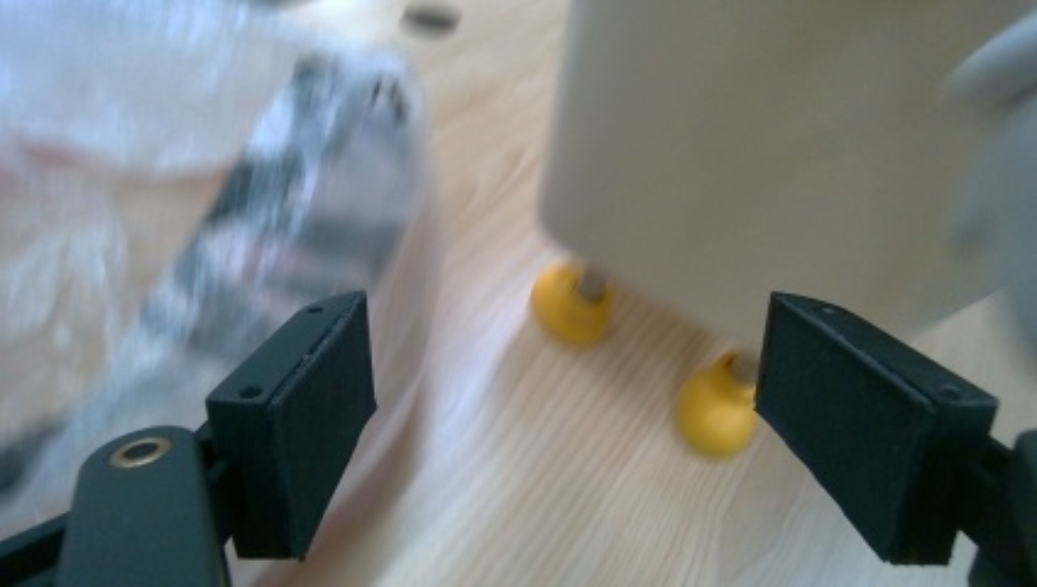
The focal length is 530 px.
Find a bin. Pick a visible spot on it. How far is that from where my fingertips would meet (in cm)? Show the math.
Where the fingertips would meet: at (566, 324), depth ~ 11.2 cm
Bin: at (783, 147), depth ~ 14.4 cm
Ahead = object depth - fingertip depth = 14.4 - 11.2 = 3.2 cm
Right of the fingertips ~ 6.3 cm
Down from the fingertips ~ -4.6 cm
Distance = sqrt(ahead**2 + right**2 + down**2) = sqrt(3.2**2 + 6.3**2 + (-4.6)**2) = 8.4 cm
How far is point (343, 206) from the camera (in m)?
0.157
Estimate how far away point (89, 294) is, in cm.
24.3
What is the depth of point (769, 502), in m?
0.231
